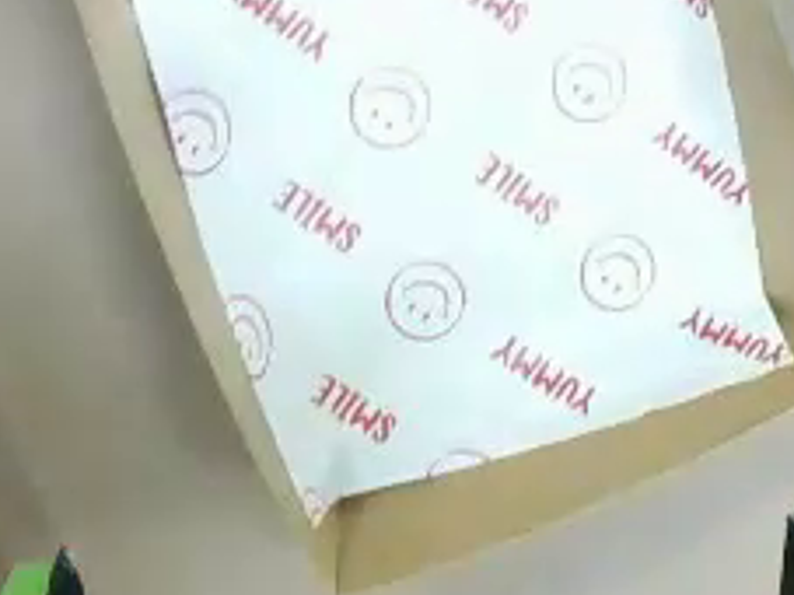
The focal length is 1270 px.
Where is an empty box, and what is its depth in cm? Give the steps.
Position in the image: (470, 162)
Edges: (177, 275), (781, 52)
Span in pixels = sqrt((781 - 177)^2 + (275 - 52)^2) = 644 px
Physical span ≈ 13.5 cm
Distance = focal length * physical span / span in pixels = 1270 * 13.5 / 644 = 26.6 cm
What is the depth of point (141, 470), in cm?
27.2
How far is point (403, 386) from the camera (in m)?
0.280
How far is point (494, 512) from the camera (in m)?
0.268
